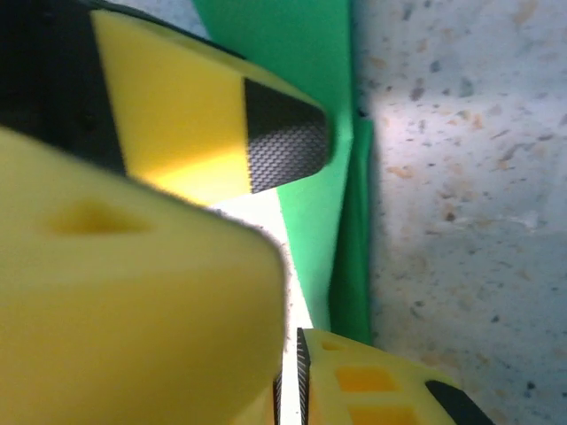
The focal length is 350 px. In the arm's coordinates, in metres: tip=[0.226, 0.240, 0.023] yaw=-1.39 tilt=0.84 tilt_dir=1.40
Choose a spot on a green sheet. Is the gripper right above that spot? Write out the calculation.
Green sheet: at (298, 39)
Spot straight below the gripper: (316, 330)
Error right in the image ≈ -0.008 m
Error up in the image ≈ 0.080 m
Image right, in the arm's axes = (cos(yaw), sin(yaw)) = (cos(-1.39), sin(-1.39)) = (0.180, -0.984)
Image up, in the arm's axes = (-sin(yaw), cos(yaw)) = (0.984, 0.180)
Move = error right * image right + error up * image up = -0.008 * (0.180, -0.984) + 0.080 * (0.984, 0.180) = (0.077, 0.022) m
Target = tip + move = (0.226, 0.240) + (0.077, 0.022) = (0.303, 0.262) m
Distance to move = sqrt(0.077^2 + 0.022^2) = 0.080 m
Lined up (within 0.02 m)? 0.080 >= 0.02, so no
